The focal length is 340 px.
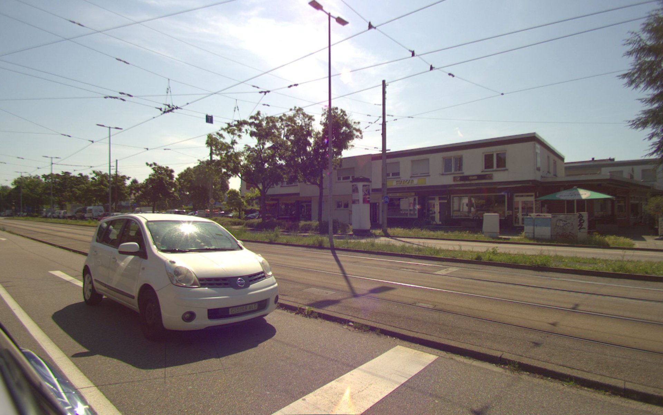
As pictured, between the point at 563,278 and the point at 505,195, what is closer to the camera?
the point at 563,278

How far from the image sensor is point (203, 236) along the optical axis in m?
6.16

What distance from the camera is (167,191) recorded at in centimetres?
5302

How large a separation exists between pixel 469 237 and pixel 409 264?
13.0 metres

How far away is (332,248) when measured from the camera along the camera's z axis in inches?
547

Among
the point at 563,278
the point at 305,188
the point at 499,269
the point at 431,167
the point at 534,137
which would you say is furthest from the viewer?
the point at 305,188

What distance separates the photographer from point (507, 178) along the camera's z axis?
84.0 ft

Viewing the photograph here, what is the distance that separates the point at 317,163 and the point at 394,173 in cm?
751

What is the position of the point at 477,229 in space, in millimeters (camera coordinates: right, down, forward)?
(10635, 1615, 24341)

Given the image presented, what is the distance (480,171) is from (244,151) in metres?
21.4

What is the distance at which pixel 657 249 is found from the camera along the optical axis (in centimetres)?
1521

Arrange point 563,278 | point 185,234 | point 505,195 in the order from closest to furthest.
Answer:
point 185,234 < point 563,278 < point 505,195

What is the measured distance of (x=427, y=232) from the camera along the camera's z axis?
23098 millimetres

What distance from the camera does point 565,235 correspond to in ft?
60.0

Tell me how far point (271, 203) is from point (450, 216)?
81.7 feet

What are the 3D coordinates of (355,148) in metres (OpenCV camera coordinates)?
(2.69, -5.16, 31.85)

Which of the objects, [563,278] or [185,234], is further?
[563,278]

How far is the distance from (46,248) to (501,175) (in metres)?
28.4

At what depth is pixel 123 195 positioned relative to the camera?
64577 millimetres

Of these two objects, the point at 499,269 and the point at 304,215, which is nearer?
the point at 499,269

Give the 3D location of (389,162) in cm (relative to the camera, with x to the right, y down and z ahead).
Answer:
(587, -393, 3206)

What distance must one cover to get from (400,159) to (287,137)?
11221 mm

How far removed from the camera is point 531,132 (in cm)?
2445
